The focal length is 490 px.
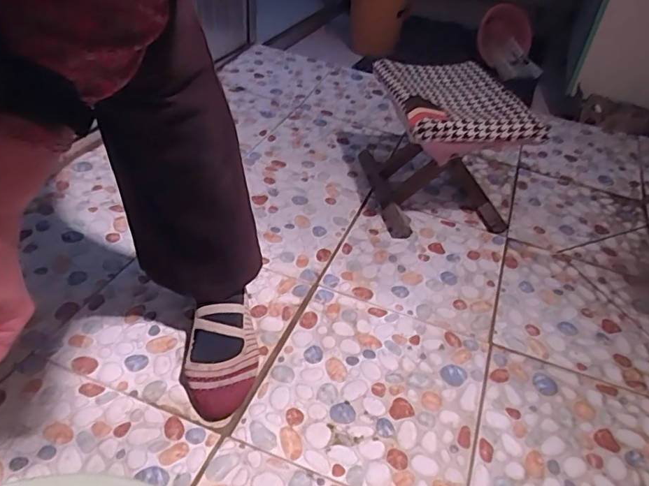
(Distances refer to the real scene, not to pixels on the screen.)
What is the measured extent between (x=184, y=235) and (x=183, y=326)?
0.227 m

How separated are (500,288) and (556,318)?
108 millimetres

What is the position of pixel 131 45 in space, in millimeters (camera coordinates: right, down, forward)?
(-133, -136, 345)

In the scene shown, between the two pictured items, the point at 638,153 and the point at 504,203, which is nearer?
the point at 504,203

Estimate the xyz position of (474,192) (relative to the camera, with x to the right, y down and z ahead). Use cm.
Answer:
(33.3, -11.3, 107.6)

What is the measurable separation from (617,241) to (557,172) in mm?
282

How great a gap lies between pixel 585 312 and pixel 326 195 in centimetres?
56.6

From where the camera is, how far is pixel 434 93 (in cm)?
98.3

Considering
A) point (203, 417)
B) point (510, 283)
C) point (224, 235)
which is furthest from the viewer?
point (510, 283)

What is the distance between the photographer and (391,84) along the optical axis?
0.955 metres

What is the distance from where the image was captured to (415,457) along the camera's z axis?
0.645m

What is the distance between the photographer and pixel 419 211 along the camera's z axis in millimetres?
1072

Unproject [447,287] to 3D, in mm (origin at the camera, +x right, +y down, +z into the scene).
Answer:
(228, 82, 901)

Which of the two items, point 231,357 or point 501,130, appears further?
point 501,130

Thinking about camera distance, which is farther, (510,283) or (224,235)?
(510,283)

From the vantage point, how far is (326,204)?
106.0cm

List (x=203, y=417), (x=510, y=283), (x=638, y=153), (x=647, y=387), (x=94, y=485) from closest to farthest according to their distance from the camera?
(x=94, y=485), (x=203, y=417), (x=647, y=387), (x=510, y=283), (x=638, y=153)

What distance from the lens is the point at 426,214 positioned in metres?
1.050

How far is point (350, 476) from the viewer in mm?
620

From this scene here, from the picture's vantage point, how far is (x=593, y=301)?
889 mm

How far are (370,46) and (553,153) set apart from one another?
0.906 meters

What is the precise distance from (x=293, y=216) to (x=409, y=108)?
0.316 metres

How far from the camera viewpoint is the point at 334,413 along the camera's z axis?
0.687 metres
